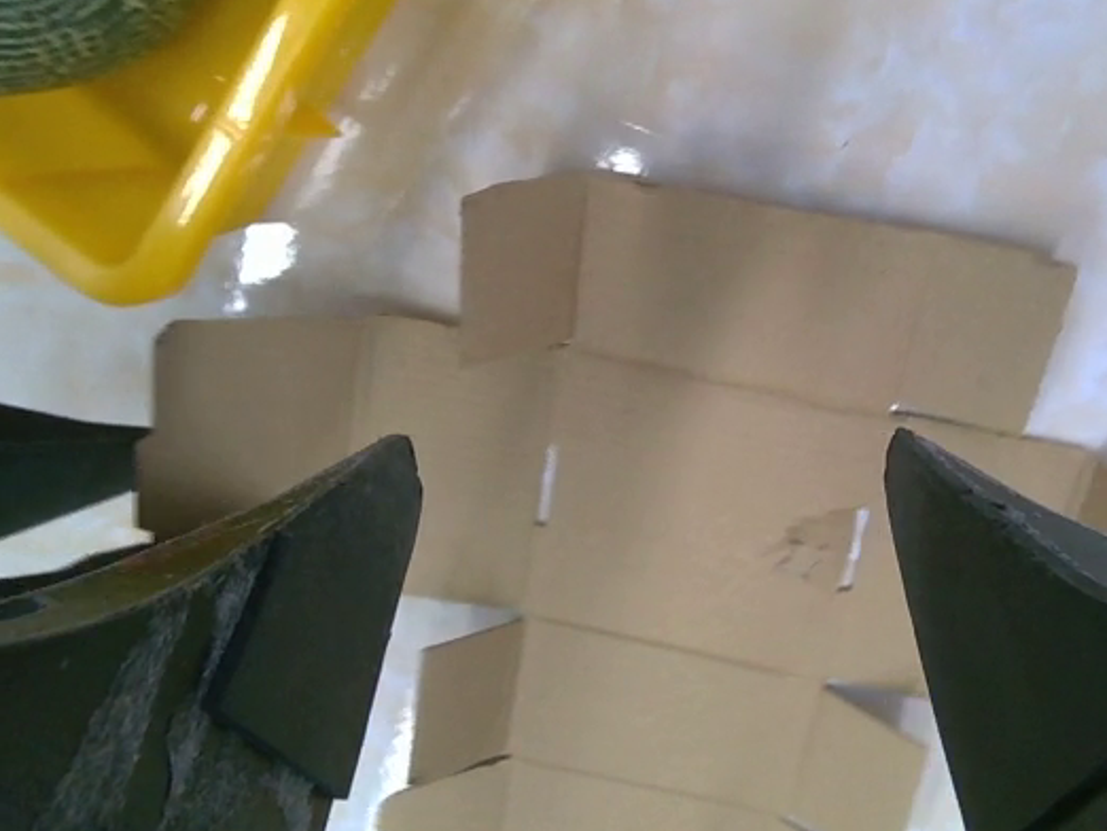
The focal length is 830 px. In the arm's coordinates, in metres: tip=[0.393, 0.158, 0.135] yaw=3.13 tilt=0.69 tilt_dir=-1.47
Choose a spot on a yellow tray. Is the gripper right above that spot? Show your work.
Yellow tray: pixel (126, 168)
Going straight down, the gripper lands at: (693, 335)
Error right in the image: about -0.173 m
Error up in the image: about 0.051 m
Image right, in the arm's axes = (cos(yaw), sin(yaw)) = (cos(3.13), sin(3.13)) = (-1.000, 0.012)
Image up, in the arm's axes = (-sin(yaw), cos(yaw)) = (-0.012, -1.000)
Move = error right * image right + error up * image up = -0.173 * (-1.000, 0.012) + 0.051 * (-0.012, -1.000) = (0.172, -0.053) m
Goal = tip + move = (0.393, 0.158) + (0.172, -0.053) = (0.565, 0.105) m
Length of the move = sqrt(0.172^2 + (-0.053)^2) = 0.180 m
Lined up (within 0.02 m)? 0.180 >= 0.02, so no
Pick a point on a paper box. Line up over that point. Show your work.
Paper box: pixel (1059, 475)
Going straight down, the gripper lands at: (693, 335)
Error right in the image: about 0.117 m
Error up in the image: about -0.042 m
Image right, in the arm's axes = (cos(yaw), sin(yaw)) = (cos(3.13), sin(3.13)) = (-1.000, 0.012)
Image up, in the arm's axes = (-sin(yaw), cos(yaw)) = (-0.012, -1.000)
Move = error right * image right + error up * image up = 0.117 * (-1.000, 0.012) + (-0.042) * (-0.012, -1.000) = (-0.116, 0.043) m
Goal = tip + move = (0.393, 0.158) + (-0.116, 0.043) = (0.277, 0.201) m
Length of the move = sqrt((-0.116)^2 + 0.043^2) = 0.124 m
Lined up before the move (within 0.02 m)? 0.124 >= 0.02, so no
